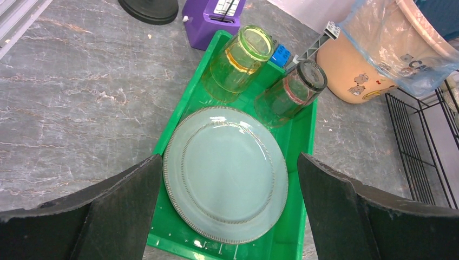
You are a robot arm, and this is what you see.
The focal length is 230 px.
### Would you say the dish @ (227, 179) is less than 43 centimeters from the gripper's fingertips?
yep

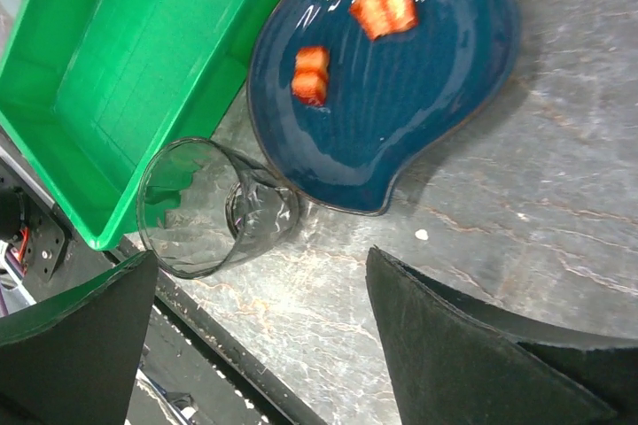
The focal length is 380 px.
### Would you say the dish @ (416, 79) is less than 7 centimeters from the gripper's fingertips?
nope

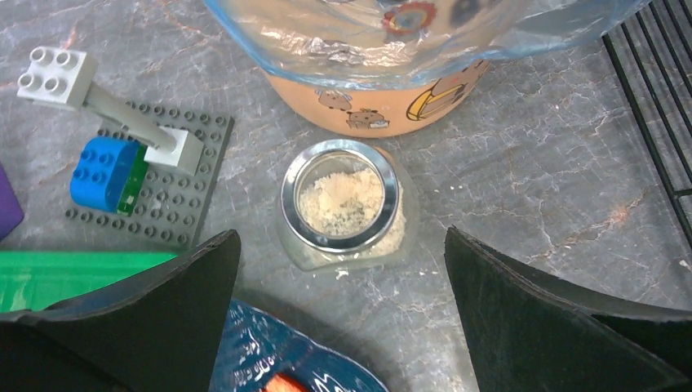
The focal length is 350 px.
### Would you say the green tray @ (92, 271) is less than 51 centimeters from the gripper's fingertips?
yep

